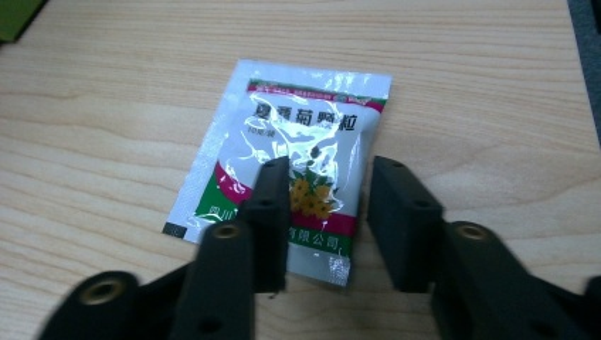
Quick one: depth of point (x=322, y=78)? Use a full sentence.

The estimated depth of point (x=322, y=78) from the camera is 0.130 metres.

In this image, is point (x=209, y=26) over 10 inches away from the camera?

no

